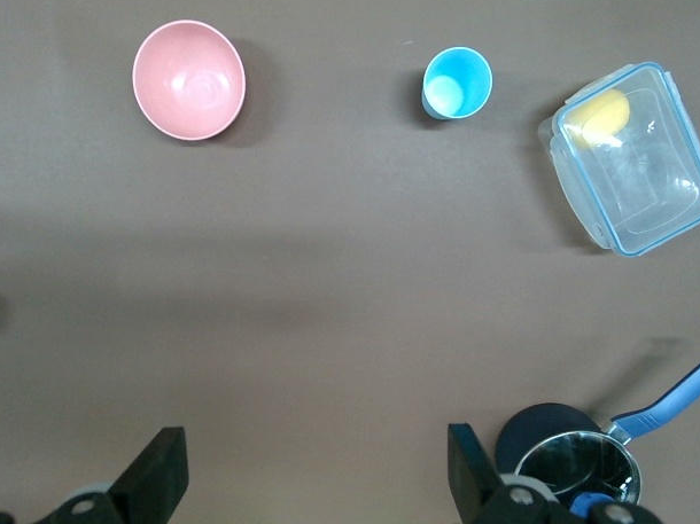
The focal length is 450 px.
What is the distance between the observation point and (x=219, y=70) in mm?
550

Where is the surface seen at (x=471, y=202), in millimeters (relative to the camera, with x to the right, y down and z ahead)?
(161, -79, 594)

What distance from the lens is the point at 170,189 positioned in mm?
594

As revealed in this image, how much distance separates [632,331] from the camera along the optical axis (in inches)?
24.51

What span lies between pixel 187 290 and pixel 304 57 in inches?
13.69

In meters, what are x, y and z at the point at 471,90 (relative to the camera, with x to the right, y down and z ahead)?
(0.148, -0.211, 0.545)

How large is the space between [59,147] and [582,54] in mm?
689

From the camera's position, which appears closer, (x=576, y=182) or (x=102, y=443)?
(x=576, y=182)

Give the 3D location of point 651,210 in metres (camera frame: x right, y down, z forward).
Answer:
(0.373, -0.064, 0.548)

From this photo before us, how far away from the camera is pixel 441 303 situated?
0.618 m

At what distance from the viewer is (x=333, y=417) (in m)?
0.649

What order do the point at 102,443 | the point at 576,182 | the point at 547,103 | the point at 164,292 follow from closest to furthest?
1. the point at 576,182
2. the point at 547,103
3. the point at 164,292
4. the point at 102,443

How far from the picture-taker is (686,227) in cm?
52.9

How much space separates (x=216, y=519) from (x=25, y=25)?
29.16 inches

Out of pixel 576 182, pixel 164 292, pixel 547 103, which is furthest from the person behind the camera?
pixel 164 292

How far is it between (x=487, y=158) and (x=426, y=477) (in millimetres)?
475

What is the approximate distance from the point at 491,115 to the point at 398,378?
0.381 m

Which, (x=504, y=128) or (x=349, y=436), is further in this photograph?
(x=349, y=436)

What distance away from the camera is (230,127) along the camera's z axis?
0.580m

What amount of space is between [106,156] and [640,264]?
737 mm

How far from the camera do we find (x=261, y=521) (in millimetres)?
681

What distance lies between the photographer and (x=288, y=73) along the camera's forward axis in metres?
0.568

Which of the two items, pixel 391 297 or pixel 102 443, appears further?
pixel 102 443
